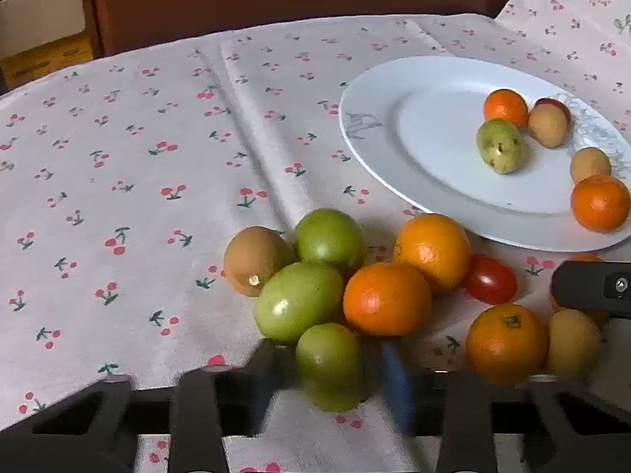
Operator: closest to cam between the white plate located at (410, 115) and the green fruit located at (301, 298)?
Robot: The green fruit
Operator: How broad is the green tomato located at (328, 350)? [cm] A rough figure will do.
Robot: 2 cm
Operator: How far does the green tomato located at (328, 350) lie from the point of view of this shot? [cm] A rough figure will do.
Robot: 14 cm
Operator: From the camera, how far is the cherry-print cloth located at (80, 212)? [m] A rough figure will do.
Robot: 0.22 m
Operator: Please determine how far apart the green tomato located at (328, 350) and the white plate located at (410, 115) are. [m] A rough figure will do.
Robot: 0.19 m
